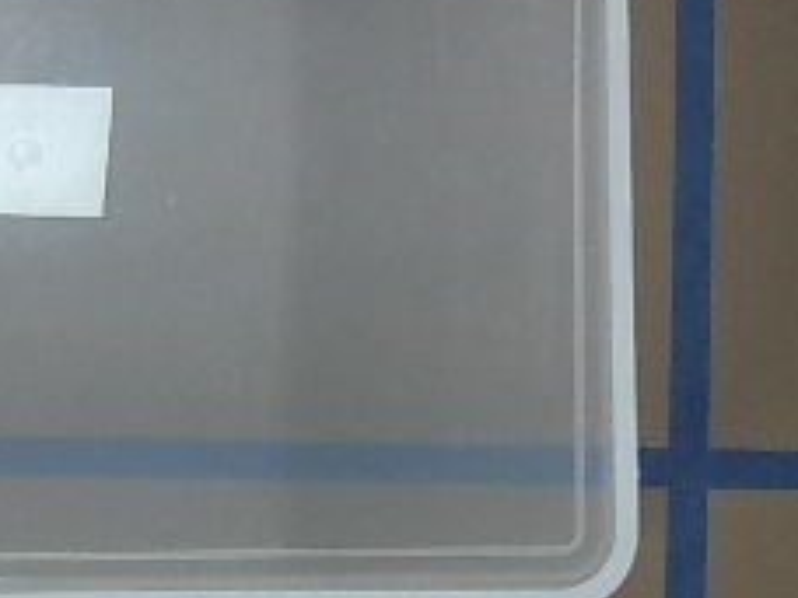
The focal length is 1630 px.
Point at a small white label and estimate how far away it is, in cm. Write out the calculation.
Position in the image: (19, 148)
Opposite edges: (21, 213), (25, 84)
Apparent span = sqrt((25 - 21)**2 + (213 - 84)**2) = 129 px
Physical span ~ 3.4 cm
Distance = focal length * physical span / apparent span = 1630 * 3.4 / 129 = 43.0 cm
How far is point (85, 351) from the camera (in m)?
0.413
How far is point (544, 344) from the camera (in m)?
0.408
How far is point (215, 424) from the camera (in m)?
0.409
